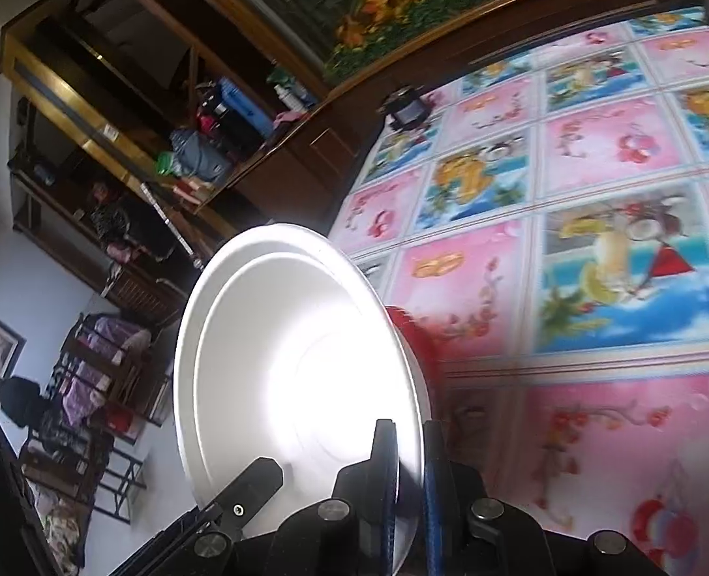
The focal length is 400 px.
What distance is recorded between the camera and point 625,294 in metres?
0.209

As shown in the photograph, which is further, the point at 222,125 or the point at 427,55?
the point at 222,125

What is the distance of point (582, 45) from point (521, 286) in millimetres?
430

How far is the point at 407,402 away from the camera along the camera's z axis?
0.099 m

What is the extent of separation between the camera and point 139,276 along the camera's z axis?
11.523ft

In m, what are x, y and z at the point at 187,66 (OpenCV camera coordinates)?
(-0.986, -1.275, 1.915)

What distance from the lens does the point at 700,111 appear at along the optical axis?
233mm

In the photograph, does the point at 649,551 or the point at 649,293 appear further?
the point at 649,293

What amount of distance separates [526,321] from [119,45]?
2719 mm

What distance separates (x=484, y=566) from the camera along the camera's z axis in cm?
5.9

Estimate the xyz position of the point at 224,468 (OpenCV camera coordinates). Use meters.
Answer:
(-0.069, 0.089, 0.183)

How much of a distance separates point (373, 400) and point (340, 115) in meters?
1.536

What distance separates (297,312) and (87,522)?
4.473 meters

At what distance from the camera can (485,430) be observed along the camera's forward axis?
22.5 cm

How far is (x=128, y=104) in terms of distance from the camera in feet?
6.180

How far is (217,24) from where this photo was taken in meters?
1.375

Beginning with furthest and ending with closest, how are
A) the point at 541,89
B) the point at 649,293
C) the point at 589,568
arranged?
the point at 541,89, the point at 649,293, the point at 589,568

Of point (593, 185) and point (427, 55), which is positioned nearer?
point (593, 185)

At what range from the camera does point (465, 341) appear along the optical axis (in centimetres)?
28.0

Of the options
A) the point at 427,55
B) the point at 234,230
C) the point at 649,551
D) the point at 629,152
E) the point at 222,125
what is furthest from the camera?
the point at 234,230

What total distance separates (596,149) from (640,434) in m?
0.258

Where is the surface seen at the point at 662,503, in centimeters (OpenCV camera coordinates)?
(14.3, 10.0, 12.7)

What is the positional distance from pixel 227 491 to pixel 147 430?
340.0cm
